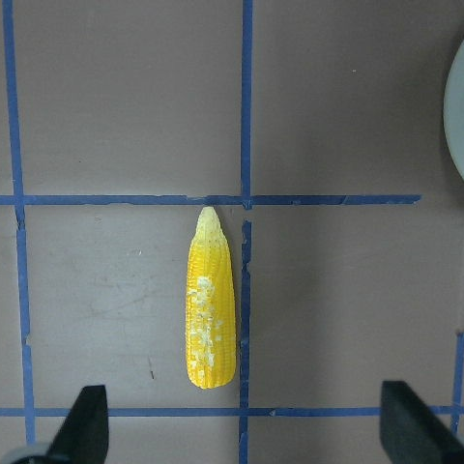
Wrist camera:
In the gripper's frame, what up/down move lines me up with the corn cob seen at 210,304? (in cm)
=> down 4 centimetres
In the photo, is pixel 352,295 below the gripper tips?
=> no
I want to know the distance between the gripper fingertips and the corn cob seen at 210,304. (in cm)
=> about 28 centimetres
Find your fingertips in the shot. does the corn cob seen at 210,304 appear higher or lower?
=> higher
